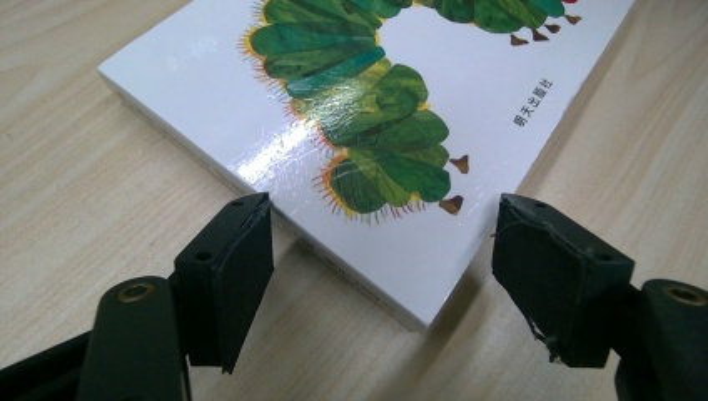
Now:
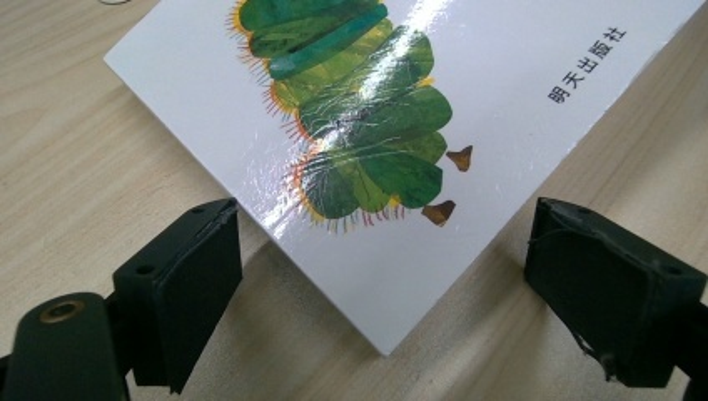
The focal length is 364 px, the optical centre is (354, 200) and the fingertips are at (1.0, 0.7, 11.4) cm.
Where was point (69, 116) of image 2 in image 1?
[64, 72]
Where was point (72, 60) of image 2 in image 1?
[61, 19]
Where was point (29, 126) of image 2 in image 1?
[24, 81]
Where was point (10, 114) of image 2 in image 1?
[4, 70]
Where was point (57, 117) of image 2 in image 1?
[52, 74]
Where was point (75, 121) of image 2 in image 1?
[72, 77]
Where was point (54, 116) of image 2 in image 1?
[49, 72]
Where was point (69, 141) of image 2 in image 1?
[67, 96]
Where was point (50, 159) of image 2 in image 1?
[51, 112]
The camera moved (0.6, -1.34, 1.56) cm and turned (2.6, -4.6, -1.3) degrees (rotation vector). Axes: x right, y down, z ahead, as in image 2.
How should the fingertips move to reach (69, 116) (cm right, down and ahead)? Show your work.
Match in image 1: (64, 72)
Lens distortion: small
Corrected for the turn = (64, 72) rotated by (-2.6, 4.6, 1.3) degrees = (115, 91)
Parallax in x = 115 - 69 = 46 px
Pixels from centre = 115 - 354 = -239 px
Depth = (focal length * move right - pixels from centre * move ahead) / parallax = (364 * 0.6 - (-239) * 1.56) / 46 = (218.4 - (-372.84)) / 46 = 591.24 / 46 = 12.9 cm
Right of the camera: about -10.3 cm
Down from the camera: about -3.0 cm
From the fingertips = (right, down, depth) - fingertips = (-10.3, -3.0, 12.9) - (1.0, 0.7, 11.4) = (-11.3, -3.7, 1.5) cm
Between the fingers? no
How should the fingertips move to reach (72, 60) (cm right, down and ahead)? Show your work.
Match in image 1: (61, 19)
Lens distortion: small
Corrected for the turn = (61, 19) rotated by (-2.6, 4.6, 1.3) degrees = (115, 43)
Parallax in x = 115 - 72 = 43 px
Pixels from centre = 115 - 354 = -239 px
Depth = (focal length * move right - pixels from centre * move ahead) / parallax = (364 * 0.6 - (-239) * 1.56) / 43 = (218.4 - (-372.84)) / 43 = 591.24 / 43 = 13.7 cm
Right of the camera = (x - centre x) * depth / focal length = (72 - 354) * 13.7 / 364 = -10.6 cm
Down from the camera = (y - centre y) * depth / focal length = (60 - 200) * 13.7 / 364 = -5.3 cm
From the fingertips = (right, down, depth) - fingertips = (-10.6, -5.3, 13.7) - (1.0, 0.7, 11.4) = (-11.6, -6.0, 2.3) cm
Between the fingers? no
